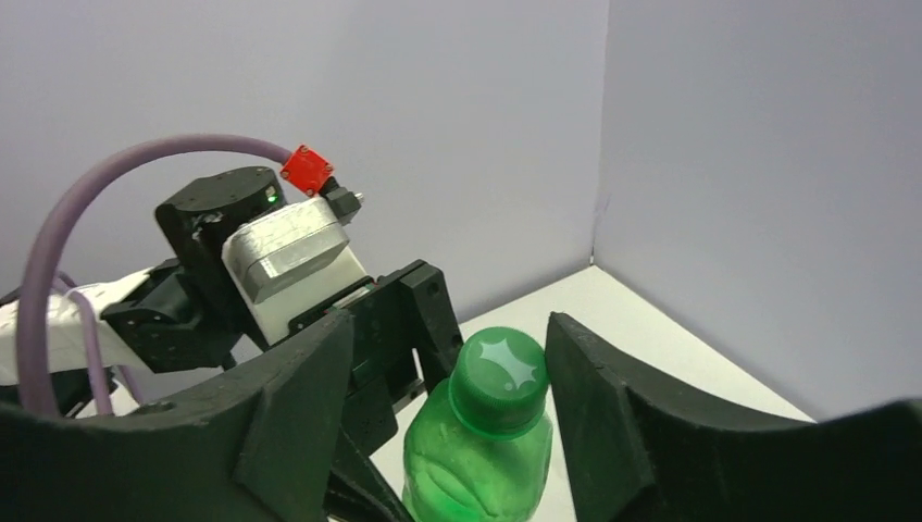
Operator: What lateral offset do the fingertips have to make up to be aligned with the green bottle?
Robot: right 0.011 m
Operator: What lateral offset do the fingertips have to make up to be aligned with the green cap?
Robot: right 0.015 m
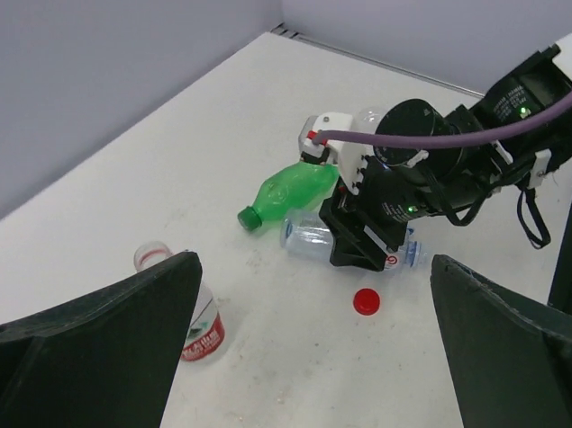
Operator: What lateral offset do the fingertips have to make up to be aligned with the green bottle?
A) left 0.030 m B) right 0.030 m
Robot: A) left 0.030 m
Operator: What lateral offset do the fingertips have to make up to be aligned with the red cap at (365,298)?
A) left 0.050 m B) right 0.050 m
Robot: B) right 0.050 m
